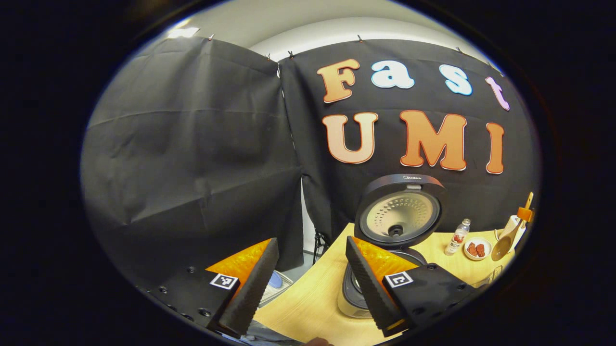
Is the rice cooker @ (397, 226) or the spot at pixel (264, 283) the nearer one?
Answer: the spot at pixel (264, 283)
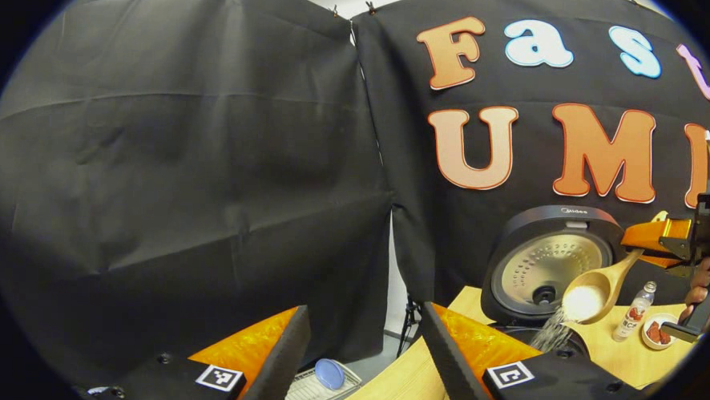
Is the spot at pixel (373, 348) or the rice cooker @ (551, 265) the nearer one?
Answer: the rice cooker @ (551, 265)
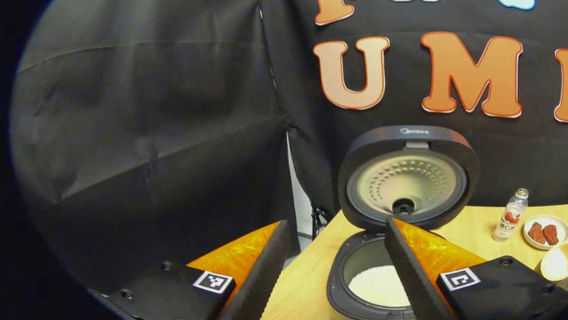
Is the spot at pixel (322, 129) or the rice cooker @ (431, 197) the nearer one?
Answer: the rice cooker @ (431, 197)
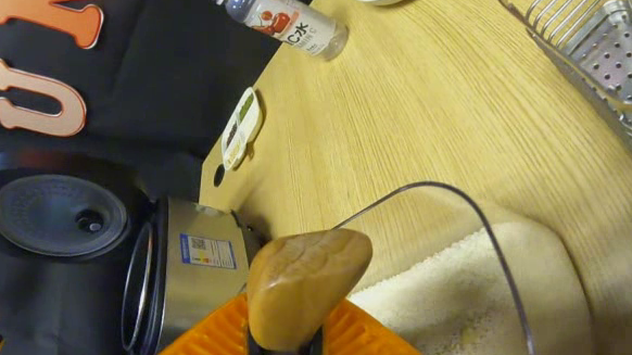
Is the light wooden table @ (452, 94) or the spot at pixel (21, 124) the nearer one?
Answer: the light wooden table @ (452, 94)
